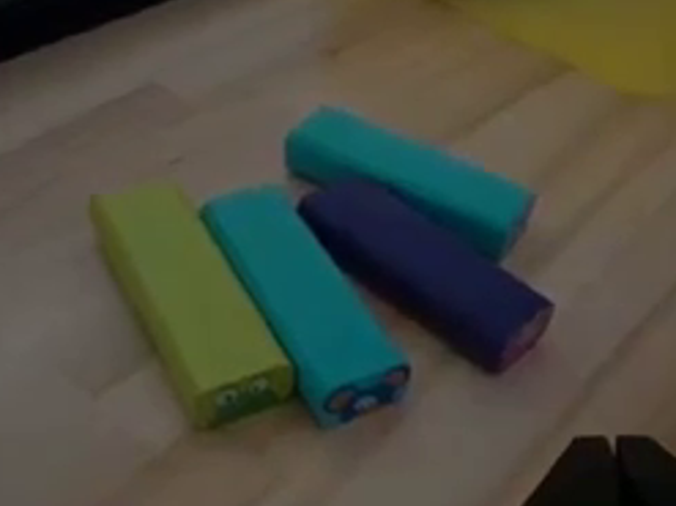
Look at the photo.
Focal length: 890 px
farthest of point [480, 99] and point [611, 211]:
Point [480, 99]
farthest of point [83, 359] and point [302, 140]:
Point [302, 140]
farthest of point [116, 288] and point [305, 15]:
Point [305, 15]
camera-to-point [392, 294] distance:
10 inches
